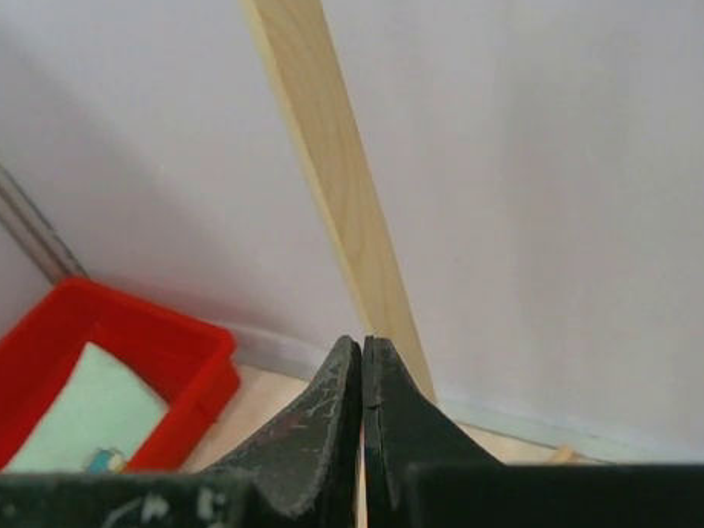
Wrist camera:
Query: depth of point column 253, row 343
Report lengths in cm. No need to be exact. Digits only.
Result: 80
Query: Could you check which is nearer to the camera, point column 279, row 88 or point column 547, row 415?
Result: point column 279, row 88
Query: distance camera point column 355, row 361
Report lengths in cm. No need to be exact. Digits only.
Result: 13
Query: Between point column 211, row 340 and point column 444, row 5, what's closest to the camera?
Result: point column 444, row 5
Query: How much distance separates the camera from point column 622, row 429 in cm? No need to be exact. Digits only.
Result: 60
